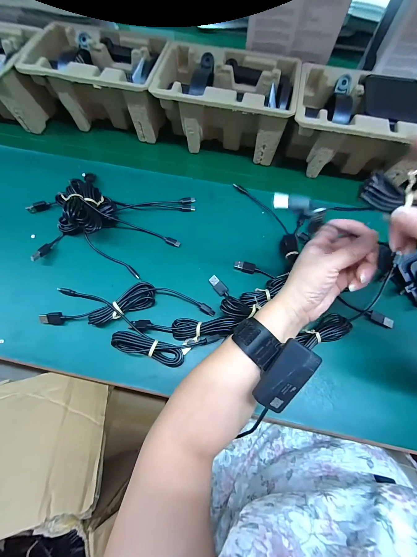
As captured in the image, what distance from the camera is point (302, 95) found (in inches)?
14.61

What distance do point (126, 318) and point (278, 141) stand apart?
37.3 centimetres

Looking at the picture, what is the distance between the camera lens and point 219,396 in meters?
0.243

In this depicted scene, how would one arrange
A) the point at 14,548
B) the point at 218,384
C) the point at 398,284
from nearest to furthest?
the point at 218,384 < the point at 398,284 < the point at 14,548

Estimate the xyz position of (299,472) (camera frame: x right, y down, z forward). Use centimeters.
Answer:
(11.3, 24.1, 30.1)

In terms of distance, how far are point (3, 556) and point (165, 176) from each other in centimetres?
68.4

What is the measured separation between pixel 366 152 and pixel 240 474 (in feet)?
1.809

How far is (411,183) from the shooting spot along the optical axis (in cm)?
18.5

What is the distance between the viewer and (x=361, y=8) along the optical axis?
20.76 inches

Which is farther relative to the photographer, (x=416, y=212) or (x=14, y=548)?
(x=14, y=548)

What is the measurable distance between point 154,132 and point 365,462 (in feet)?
1.990

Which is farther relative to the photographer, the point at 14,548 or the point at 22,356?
the point at 14,548

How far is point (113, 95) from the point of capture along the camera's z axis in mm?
439

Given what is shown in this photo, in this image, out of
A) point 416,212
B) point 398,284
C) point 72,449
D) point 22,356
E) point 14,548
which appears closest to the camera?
point 416,212

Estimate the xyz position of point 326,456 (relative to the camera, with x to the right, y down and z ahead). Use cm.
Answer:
(15.2, 23.0, 31.3)

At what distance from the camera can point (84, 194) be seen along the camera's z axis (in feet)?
1.192

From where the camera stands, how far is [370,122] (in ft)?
1.149

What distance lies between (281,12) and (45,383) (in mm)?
678

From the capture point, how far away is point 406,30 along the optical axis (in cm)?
34.4

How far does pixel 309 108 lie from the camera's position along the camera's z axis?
0.431m

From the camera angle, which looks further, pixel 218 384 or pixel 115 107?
pixel 115 107

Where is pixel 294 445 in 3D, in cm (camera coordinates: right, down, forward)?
(12.8, 24.7, 35.8)

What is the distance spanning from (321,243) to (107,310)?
28.0 centimetres
